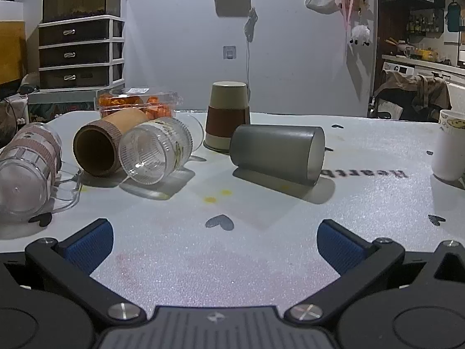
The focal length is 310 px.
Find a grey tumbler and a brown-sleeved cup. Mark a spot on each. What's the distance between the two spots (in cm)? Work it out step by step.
Grey tumbler: pixel (288, 153), depth ≈ 35.4 cm
Brown-sleeved cup: pixel (228, 106), depth ≈ 47.6 cm
Difference in the image plane ≈ 9.6 cm
Depth difference = 47.6 − 35.4 = 12.2 cm
Total distance = √(difference in the image plane² + depth difference²) = √(9.6² + 12.2²) = 15.5 cm
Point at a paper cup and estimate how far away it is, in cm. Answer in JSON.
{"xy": [456, 130], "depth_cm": 34.0}
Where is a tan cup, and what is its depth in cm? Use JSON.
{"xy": [97, 139], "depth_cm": 39.3}
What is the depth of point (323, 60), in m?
1.244
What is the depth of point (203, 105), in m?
1.343
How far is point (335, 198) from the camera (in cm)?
34.4
